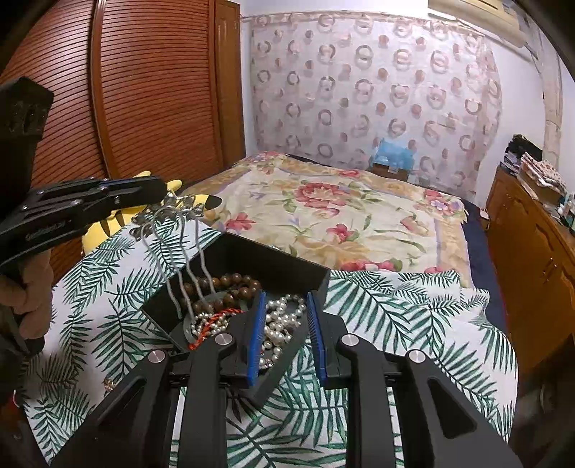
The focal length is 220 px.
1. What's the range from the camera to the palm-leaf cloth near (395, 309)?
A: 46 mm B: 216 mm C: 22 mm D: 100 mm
B: 216 mm
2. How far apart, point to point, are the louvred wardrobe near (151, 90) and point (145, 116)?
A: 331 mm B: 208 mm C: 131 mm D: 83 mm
C: 131 mm
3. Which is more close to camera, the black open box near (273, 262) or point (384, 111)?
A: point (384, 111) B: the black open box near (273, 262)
B: the black open box near (273, 262)
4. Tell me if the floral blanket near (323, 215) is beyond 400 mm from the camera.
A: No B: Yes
B: Yes
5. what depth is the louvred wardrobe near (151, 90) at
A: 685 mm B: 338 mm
A: 685 mm
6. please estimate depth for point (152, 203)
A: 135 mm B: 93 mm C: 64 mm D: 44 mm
A: 135 mm
